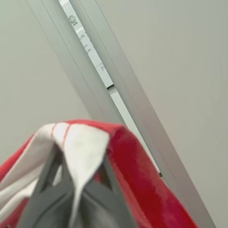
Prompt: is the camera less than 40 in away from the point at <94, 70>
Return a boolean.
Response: True

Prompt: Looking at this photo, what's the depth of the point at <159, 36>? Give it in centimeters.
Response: 40.5 cm.

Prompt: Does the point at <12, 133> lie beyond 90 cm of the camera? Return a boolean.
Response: False

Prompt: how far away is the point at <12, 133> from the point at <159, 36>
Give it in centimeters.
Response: 24.4 cm.

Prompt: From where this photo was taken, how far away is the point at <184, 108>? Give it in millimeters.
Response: 407 mm.

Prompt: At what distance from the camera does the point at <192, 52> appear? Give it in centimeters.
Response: 39.7 cm.

